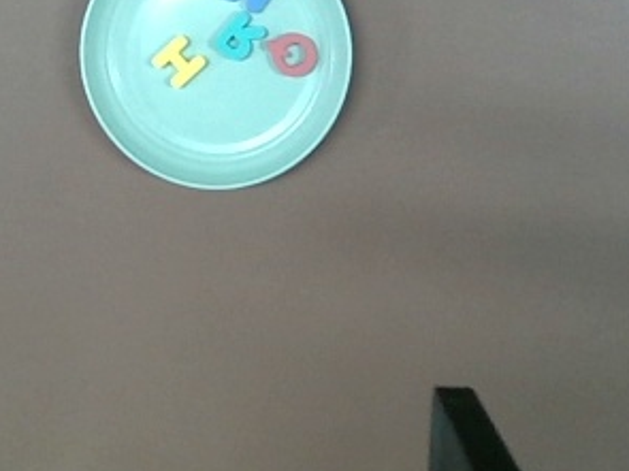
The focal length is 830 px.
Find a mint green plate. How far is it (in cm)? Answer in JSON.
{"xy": [261, 105], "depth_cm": 62.9}
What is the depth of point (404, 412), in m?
0.67
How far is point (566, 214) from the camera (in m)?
0.64
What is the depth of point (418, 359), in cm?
66.3
